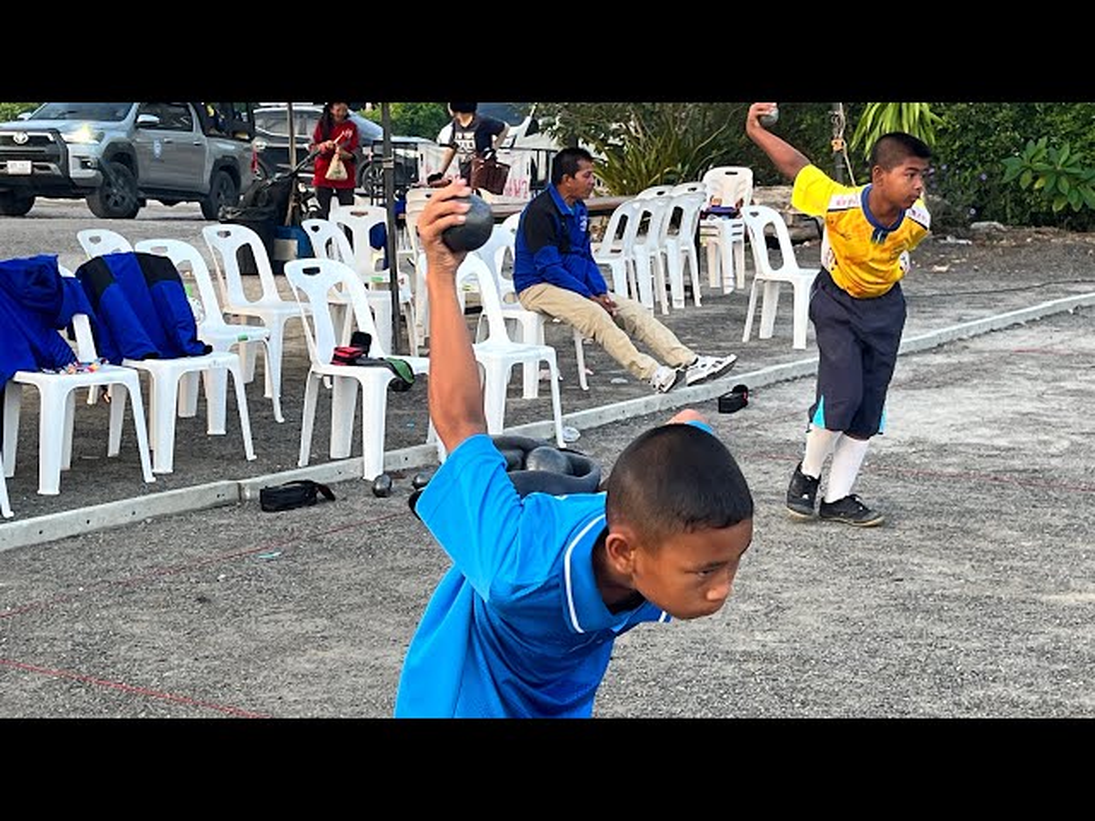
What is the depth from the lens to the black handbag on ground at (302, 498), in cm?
820.3
